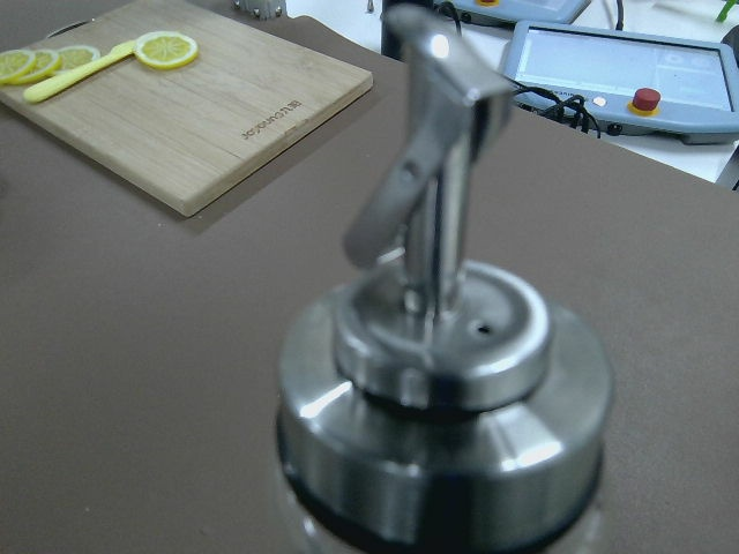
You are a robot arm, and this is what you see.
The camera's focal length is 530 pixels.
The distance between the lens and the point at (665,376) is 31.8 centimetres.
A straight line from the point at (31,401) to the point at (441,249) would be 28.1 centimetres long.
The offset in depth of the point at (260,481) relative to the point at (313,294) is -8.2 centimetres.
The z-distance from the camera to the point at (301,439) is 15.8 centimetres.
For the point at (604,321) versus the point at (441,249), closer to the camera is the point at (441,249).
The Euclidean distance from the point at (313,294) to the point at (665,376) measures 22.4 centimetres.
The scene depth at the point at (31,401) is 30.9 centimetres.
